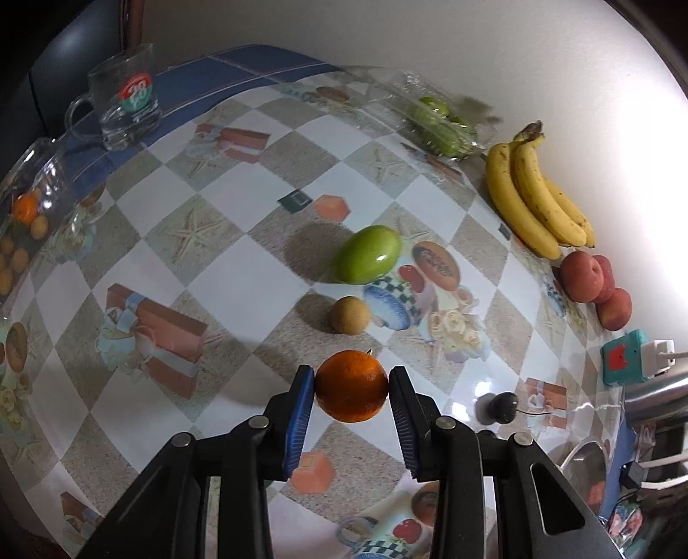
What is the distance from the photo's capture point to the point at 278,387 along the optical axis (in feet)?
0.505

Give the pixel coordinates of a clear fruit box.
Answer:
(26, 215)

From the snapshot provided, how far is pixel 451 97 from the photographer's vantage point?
306mm

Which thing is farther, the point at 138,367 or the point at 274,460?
the point at 138,367

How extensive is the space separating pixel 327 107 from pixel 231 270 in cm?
25.3

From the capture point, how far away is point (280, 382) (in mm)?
156

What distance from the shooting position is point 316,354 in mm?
168

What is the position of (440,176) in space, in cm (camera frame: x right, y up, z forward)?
(10.7, 14.6, 26.8)

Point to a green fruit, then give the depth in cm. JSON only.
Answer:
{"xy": [368, 255], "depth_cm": 16.8}

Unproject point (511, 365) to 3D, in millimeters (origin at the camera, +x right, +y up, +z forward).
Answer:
(152, -59, 209)

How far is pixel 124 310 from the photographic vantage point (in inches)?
5.38

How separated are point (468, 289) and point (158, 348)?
251mm

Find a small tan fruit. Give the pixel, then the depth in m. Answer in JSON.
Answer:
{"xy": [351, 315], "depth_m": 0.162}

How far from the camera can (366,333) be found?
0.601 feet

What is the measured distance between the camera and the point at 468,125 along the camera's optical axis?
0.293 m

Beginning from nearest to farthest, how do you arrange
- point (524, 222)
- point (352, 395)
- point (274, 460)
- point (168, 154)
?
point (274, 460) → point (352, 395) → point (168, 154) → point (524, 222)

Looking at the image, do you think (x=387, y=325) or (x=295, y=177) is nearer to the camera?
(x=387, y=325)

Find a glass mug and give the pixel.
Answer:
(127, 99)

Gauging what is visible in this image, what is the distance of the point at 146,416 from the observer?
0.393ft

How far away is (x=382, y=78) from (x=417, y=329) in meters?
0.367

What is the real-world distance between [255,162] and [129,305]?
16.4 cm
